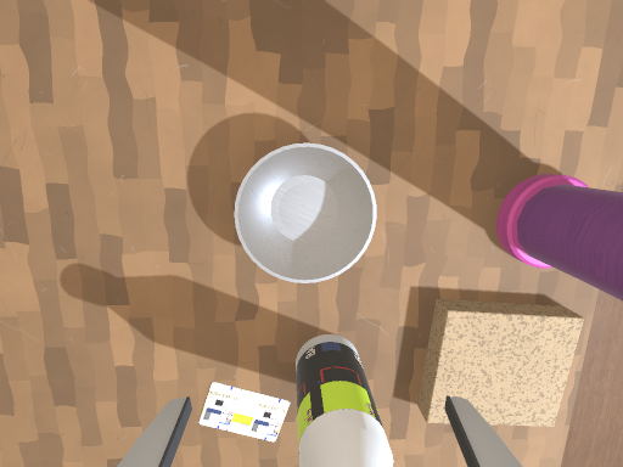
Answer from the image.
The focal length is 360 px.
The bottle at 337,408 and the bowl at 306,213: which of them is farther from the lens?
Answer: the bowl
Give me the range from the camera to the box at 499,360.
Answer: approximately 35.9 centimeters
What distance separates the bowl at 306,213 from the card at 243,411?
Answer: approximately 22.5 centimeters
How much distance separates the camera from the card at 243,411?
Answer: approximately 38.6 centimeters
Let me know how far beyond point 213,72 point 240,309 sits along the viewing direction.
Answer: approximately 5.2 centimeters
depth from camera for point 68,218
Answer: approximately 32.8 centimeters
